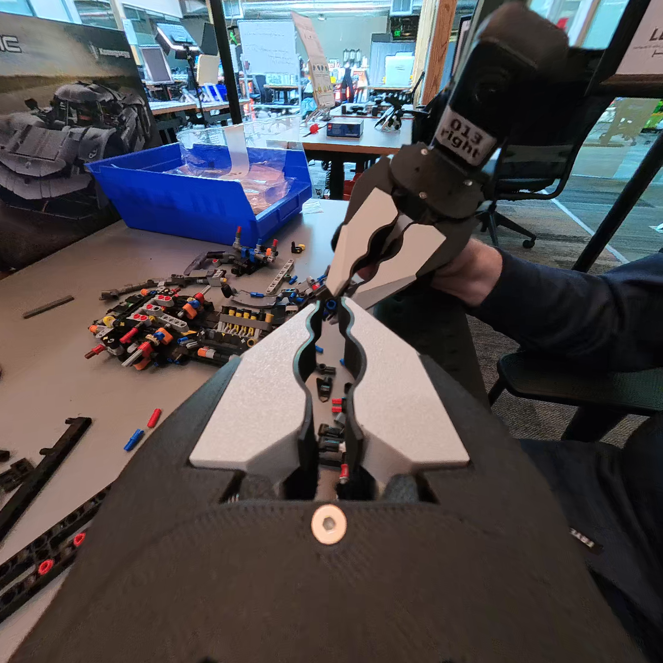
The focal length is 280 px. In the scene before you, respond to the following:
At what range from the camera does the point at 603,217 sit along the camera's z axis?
2.429 metres

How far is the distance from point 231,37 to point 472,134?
22.050ft

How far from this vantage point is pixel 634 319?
28.6 centimetres

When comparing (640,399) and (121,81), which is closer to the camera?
(640,399)

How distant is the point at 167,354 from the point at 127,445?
0.087 metres

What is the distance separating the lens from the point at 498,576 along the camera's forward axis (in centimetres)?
4.3

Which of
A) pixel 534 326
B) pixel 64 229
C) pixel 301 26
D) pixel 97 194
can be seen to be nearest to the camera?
pixel 534 326

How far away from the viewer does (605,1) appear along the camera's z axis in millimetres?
2550

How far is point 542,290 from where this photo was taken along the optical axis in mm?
297

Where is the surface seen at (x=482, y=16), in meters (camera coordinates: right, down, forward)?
(0.625, -1.306, 1.152)

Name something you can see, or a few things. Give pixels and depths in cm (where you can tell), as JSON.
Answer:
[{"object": "tabletop", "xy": [107, 387], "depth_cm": 24.6}, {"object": "blue pin", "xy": [330, 304]}, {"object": "blue bin", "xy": [201, 193], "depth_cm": 39.4}]

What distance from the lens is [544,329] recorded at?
31.1 cm

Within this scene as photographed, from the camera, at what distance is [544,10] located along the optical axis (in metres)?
3.250

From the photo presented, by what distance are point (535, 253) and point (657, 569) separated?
2.213 metres

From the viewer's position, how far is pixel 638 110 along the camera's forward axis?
2904mm

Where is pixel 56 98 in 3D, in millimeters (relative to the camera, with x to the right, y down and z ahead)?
(-401, -340, 405)

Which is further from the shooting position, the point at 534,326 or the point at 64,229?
the point at 64,229

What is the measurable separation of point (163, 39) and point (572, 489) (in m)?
3.498
